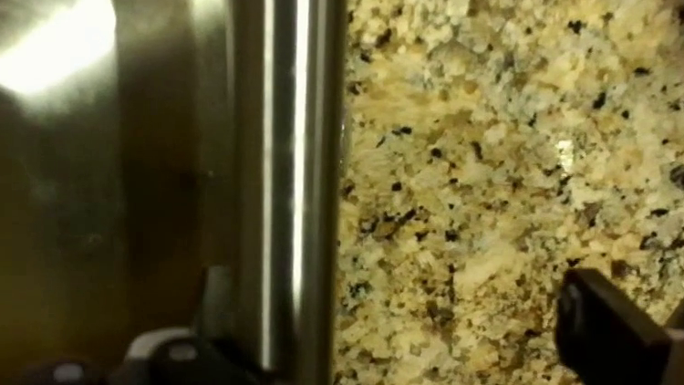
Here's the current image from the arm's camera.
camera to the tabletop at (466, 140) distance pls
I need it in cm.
33.3

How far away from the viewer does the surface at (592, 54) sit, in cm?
33.5

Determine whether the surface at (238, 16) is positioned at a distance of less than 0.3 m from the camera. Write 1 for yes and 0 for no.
1

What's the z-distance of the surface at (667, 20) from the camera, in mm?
338

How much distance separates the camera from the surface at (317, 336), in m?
0.120

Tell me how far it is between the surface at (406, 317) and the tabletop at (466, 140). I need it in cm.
9.6

